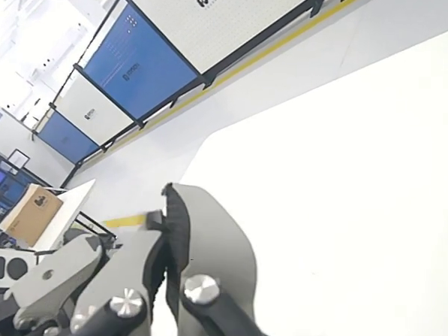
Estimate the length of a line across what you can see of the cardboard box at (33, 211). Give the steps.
Physical size ≈ 30.0 cm
Edge pixels: (14, 237), (50, 191)
Size in the image = √((50 − 14)² + (237 − 191)²) = 58 px
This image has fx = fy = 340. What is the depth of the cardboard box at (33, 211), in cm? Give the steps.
Depth = focal length × physical size / size in the image = 340 × 30.0 / 58 = 175.9 cm
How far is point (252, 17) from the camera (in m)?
2.444
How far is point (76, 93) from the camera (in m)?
4.027
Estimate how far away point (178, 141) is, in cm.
296.5
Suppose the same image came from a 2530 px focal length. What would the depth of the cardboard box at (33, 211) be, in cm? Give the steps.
Depth = focal length × physical size / size in the image = 2530 × 30.0 / 58 = 1308.6 cm
